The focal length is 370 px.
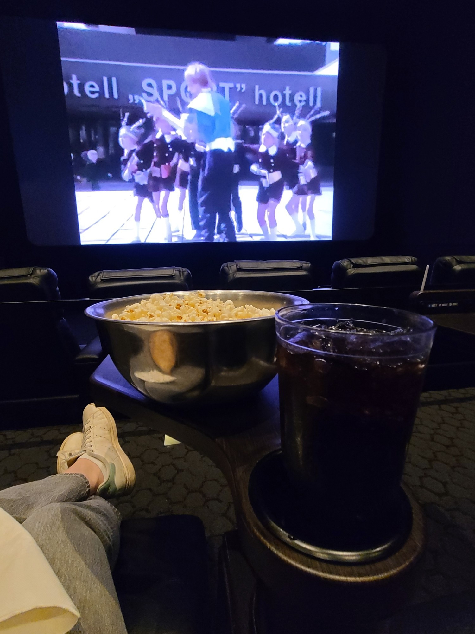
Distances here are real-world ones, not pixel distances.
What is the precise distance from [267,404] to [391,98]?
5287 mm

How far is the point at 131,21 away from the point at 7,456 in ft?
14.0

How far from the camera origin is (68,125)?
160 inches

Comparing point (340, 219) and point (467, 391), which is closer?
point (467, 391)

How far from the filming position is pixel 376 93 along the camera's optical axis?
14.9 feet

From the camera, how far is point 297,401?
1.32 ft

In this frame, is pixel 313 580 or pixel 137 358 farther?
pixel 137 358

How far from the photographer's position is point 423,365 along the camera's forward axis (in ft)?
1.24

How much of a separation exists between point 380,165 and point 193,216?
100 inches

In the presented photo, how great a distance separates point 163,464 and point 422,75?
17.0 ft

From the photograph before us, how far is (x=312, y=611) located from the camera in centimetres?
34

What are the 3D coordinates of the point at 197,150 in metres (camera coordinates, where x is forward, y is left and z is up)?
(4.30, 0.47, 1.94)

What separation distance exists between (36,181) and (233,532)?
4.42 metres

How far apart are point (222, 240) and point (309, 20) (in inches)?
101

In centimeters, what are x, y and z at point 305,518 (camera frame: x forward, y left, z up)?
(38, -7, -21)

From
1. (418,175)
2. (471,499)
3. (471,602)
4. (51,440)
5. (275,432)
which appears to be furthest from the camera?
(418,175)

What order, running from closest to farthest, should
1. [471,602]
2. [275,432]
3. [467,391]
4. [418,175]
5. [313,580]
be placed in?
[313,580] < [275,432] < [471,602] < [467,391] < [418,175]

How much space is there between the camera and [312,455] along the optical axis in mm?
385

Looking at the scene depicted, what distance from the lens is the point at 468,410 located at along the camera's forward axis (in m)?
2.15

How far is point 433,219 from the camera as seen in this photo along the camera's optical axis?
4781mm

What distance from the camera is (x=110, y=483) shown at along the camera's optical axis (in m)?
1.01

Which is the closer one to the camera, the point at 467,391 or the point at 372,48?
the point at 467,391

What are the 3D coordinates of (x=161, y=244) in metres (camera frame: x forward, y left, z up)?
(4.47, 0.92, 0.88)
